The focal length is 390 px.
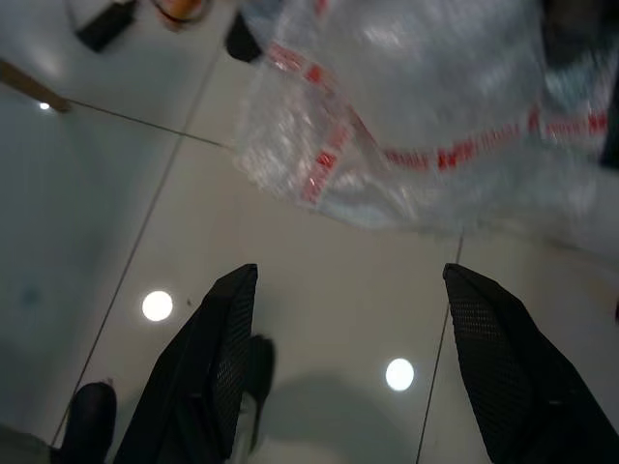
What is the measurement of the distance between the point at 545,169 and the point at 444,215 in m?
0.243

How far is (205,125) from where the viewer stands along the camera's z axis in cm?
79.0

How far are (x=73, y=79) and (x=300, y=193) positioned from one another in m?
0.548

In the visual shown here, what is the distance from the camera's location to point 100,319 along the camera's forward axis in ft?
2.272

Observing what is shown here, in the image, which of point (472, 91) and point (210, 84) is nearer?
point (472, 91)

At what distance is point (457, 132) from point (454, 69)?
10.5cm

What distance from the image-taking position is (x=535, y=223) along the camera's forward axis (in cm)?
78.1

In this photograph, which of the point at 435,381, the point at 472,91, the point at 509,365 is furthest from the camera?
the point at 435,381

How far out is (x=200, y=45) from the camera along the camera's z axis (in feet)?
2.751

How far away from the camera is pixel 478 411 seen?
88 mm

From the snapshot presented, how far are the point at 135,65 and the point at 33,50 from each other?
0.222 meters

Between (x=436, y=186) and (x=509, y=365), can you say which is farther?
(x=436, y=186)

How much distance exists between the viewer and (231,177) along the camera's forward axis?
0.760 metres

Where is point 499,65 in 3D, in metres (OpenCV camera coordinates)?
(0.254, -0.216, 0.522)

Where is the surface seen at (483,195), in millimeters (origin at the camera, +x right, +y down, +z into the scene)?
(307, -56, 692)

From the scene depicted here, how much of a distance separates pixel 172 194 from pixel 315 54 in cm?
38.4

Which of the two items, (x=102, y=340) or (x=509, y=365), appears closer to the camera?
(x=509, y=365)

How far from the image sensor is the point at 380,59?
19.99 inches

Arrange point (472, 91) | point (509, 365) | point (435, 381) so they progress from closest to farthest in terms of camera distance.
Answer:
point (509, 365)
point (472, 91)
point (435, 381)

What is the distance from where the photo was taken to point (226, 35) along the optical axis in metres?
0.845

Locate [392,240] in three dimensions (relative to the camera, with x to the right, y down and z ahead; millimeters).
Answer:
(157, 24, 746)

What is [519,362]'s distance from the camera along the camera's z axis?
73 mm

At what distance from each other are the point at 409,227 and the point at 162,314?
478 mm
